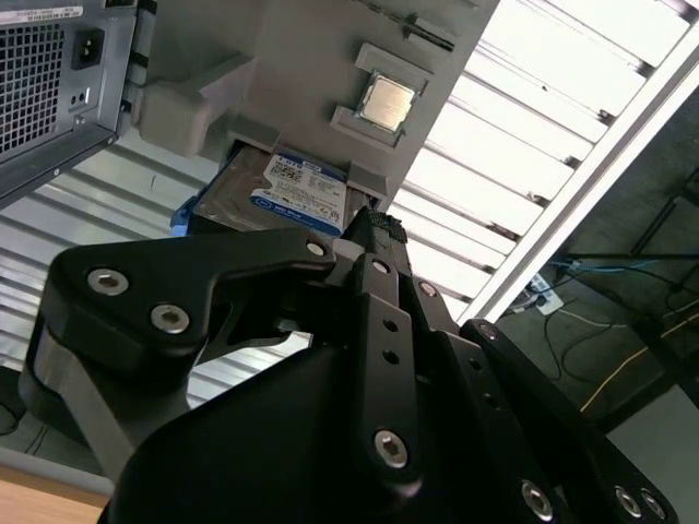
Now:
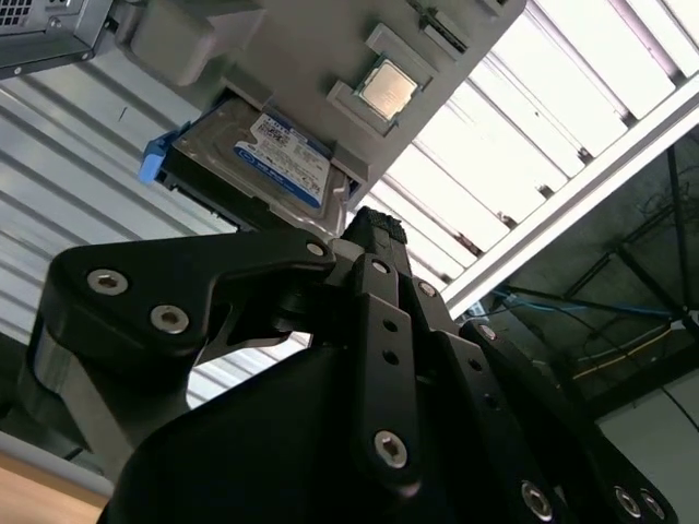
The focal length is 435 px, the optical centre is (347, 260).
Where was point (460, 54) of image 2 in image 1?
[448, 52]
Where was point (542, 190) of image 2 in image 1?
[568, 162]
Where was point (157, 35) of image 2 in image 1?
[159, 120]
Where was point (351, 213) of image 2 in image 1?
hidden
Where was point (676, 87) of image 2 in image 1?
[690, 24]
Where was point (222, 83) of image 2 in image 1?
[231, 137]
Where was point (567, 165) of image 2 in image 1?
[588, 131]
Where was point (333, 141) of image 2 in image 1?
[347, 162]
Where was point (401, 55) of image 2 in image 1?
[392, 67]
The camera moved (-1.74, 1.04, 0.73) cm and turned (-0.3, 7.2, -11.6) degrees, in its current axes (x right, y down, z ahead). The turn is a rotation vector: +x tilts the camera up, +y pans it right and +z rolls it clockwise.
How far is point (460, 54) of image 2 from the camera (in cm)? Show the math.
Same point in image 1: (448, 52)
Lens distortion: small
Corrected for the turn = (448, 52) rotated by (0.3, -7.2, 11.6) degrees = (431, 73)
Shift in x = 431 - 460 = -29 px
Pixels from centre = 431 - 347 = 84 px
Depth = (focal length * move right - pixels from centre * move ahead) / shift = (435 * (-1.74) - 84 * 0.73) / (-29) = (-756.9 - 61.32) / (-29) = -818.22 / (-29) = 28.2 cm
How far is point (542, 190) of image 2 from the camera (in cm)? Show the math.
Same point in image 1: (568, 162)
Lens distortion: small
Corrected for the turn = (568, 162) rotated by (0.3, -7.2, 11.6) degrees = (518, 204)
Shift in x = 518 - 542 = -24 px
Pixels from centre = 518 - 347 = 171 px
Depth = (focal length * move right - pixels from centre * move ahead) / shift = (435 * (-1.74) - 171 * 0.73) / (-24) = (-756.9 - 124.83) / (-24) = -881.73 / (-24) = 36.7 cm
